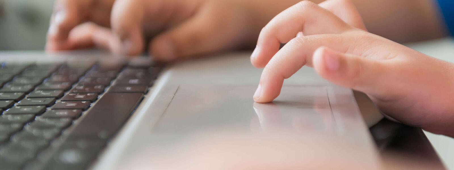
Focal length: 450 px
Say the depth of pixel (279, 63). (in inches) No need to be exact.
7

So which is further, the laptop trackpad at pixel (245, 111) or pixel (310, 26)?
pixel (310, 26)

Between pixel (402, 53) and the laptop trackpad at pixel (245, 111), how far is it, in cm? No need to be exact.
7

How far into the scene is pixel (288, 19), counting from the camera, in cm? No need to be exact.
20

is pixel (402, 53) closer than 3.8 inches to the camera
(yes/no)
No

